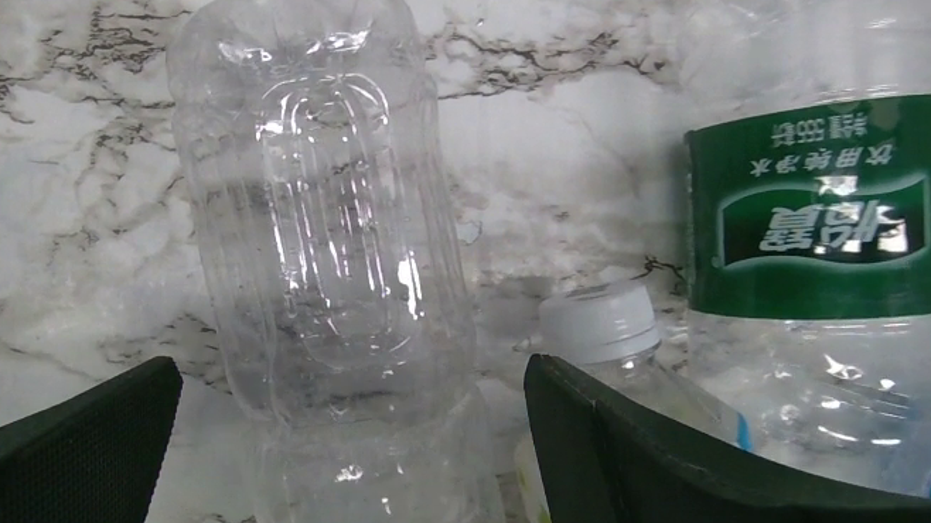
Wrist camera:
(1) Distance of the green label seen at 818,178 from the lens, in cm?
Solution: The depth is 15.4 cm.
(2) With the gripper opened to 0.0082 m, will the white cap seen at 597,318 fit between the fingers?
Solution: No
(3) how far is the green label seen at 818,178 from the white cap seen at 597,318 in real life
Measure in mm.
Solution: Around 65 mm.
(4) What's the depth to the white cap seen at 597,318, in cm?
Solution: Around 15.9 cm.
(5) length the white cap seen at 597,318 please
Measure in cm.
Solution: 2.9 cm, roughly.
